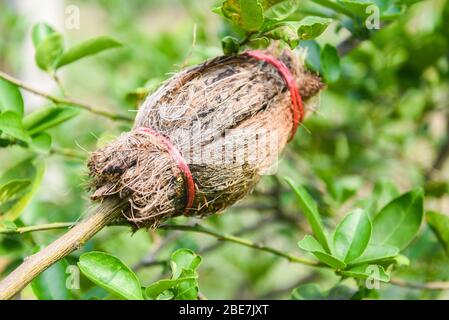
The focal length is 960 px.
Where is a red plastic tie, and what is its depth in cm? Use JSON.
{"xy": [289, 84], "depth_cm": 51.8}
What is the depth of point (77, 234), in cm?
45.4
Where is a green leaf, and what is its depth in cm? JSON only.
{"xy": [310, 214], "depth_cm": 51.6}
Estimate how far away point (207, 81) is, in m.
0.503
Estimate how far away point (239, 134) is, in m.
0.490
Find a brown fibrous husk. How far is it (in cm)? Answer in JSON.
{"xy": [206, 137], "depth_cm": 48.5}
